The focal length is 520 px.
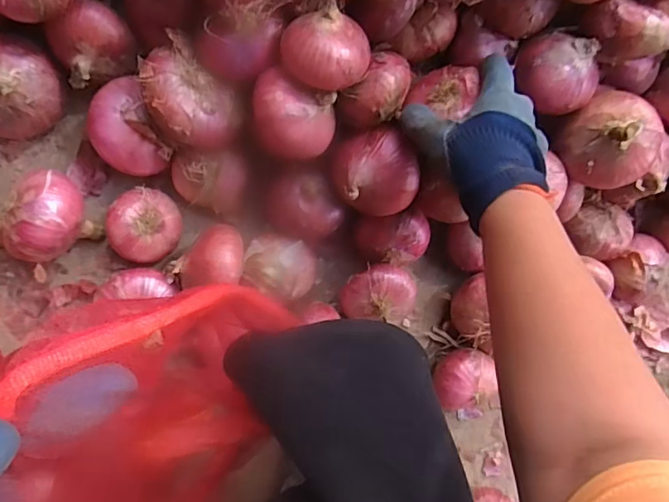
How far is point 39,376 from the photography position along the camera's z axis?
0.182m

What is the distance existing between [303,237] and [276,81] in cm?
16.7

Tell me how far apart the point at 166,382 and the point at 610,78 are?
22.11 inches

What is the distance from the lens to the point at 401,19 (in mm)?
448

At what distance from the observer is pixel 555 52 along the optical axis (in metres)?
0.474

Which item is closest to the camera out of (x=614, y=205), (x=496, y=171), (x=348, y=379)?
(x=348, y=379)

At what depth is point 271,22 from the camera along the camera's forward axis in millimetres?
439

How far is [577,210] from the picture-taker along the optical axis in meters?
0.568

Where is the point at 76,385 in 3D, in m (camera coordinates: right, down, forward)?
(-0.094, 0.049, 0.188)

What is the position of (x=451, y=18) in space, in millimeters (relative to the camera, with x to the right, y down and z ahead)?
(110, -217, 482)

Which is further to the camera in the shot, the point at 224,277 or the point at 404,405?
the point at 224,277

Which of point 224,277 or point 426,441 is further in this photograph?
point 224,277

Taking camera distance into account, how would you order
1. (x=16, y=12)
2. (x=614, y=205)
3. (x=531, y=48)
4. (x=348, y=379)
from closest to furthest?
(x=348, y=379) → (x=16, y=12) → (x=531, y=48) → (x=614, y=205)

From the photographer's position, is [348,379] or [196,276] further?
[196,276]

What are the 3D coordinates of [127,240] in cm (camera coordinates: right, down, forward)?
(-20.0, -1.0, 49.8)

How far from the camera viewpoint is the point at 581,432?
0.287 metres

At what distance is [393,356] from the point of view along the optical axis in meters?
0.291

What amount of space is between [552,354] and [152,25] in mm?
422

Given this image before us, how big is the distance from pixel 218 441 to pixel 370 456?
0.213 meters

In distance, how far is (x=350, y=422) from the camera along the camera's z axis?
23.4cm

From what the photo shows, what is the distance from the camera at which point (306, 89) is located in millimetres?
439

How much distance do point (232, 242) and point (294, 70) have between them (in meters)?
0.174

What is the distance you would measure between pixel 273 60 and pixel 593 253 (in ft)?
1.330
